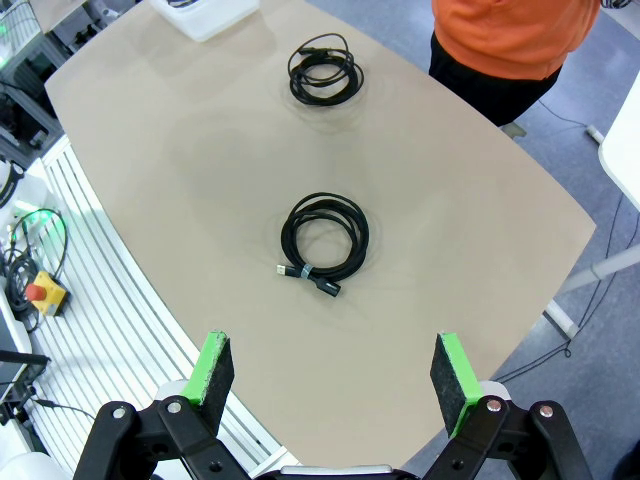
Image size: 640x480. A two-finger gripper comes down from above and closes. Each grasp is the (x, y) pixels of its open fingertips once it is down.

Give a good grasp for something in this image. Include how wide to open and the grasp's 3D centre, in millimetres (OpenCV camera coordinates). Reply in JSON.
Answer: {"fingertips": [[340, 237], [374, 229]], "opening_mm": 50, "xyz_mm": [51, -20, 522]}

